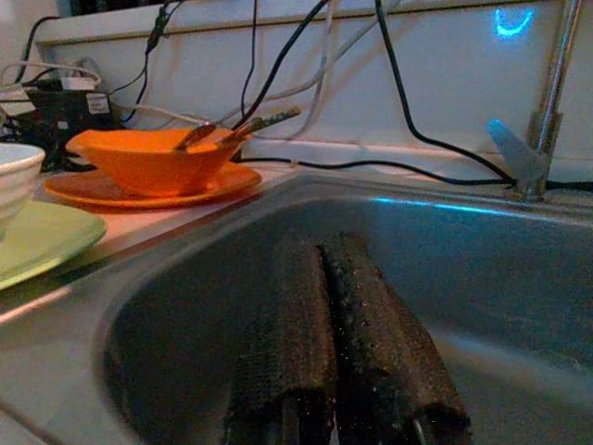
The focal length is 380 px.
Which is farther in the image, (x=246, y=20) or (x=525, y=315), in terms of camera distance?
(x=246, y=20)

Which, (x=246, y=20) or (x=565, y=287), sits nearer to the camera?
(x=565, y=287)

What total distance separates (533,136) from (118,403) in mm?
409

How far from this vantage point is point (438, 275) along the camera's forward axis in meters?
0.40

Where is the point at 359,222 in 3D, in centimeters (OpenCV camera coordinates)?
(7.2, 0.4, 41.2)

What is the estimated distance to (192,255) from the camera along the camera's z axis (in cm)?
27.8

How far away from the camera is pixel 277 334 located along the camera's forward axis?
6.1cm

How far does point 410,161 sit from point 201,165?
25.7cm

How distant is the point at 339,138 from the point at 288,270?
457 mm

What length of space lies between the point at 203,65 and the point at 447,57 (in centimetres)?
35.4

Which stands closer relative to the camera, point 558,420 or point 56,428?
point 56,428

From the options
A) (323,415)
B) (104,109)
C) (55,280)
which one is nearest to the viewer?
(323,415)

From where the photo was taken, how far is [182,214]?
34.7 centimetres

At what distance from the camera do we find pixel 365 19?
439 mm

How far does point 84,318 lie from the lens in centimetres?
18.9

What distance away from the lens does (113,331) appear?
0.19 metres

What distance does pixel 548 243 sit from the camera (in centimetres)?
34.4

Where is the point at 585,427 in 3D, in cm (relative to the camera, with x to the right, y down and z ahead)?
(25.6, 18.3, 32.6)

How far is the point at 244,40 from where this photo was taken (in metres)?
0.52

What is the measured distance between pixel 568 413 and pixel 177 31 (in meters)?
0.68

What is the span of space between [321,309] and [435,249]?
0.36m

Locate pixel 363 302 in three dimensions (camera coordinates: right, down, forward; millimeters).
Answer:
(13, 15, 67)

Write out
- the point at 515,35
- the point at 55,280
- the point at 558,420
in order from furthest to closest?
the point at 515,35 → the point at 558,420 → the point at 55,280
